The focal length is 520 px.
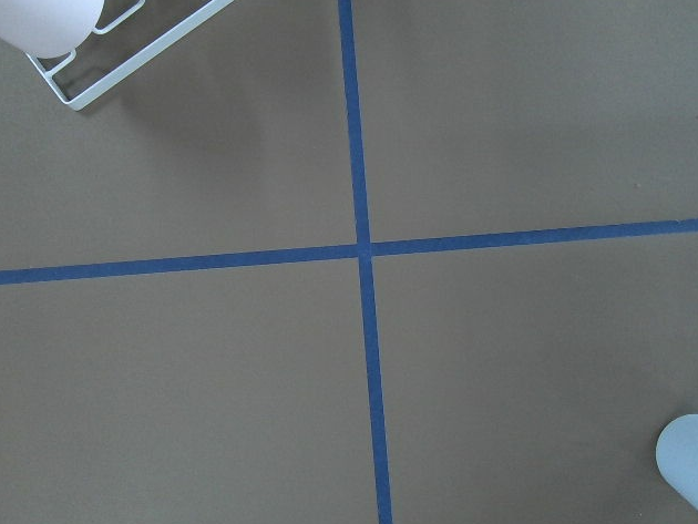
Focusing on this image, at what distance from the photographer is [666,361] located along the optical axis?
14.87 inches

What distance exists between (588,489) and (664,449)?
0.197 ft

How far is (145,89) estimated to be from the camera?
0.383m

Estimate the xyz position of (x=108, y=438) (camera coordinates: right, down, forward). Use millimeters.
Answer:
(-175, 128, 373)

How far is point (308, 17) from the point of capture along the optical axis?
0.386 metres

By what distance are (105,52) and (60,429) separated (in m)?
0.279

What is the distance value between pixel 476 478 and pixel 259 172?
275 millimetres

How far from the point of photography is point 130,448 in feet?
1.223

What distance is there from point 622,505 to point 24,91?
0.536 m

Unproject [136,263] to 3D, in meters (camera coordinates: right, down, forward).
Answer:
(-0.155, 0.001, 0.377)

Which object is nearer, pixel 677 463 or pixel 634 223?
pixel 677 463

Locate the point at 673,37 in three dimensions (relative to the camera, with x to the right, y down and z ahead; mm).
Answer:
(244, -169, 387)

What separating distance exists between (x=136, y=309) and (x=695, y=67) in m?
0.453

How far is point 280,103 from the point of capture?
0.383 m

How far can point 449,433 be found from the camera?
1.230 ft

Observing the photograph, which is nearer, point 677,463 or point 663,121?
point 677,463

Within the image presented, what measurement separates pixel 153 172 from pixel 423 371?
0.810 feet

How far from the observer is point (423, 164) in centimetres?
38.2

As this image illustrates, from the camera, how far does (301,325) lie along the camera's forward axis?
0.377 m

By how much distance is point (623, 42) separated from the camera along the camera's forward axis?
38.6cm
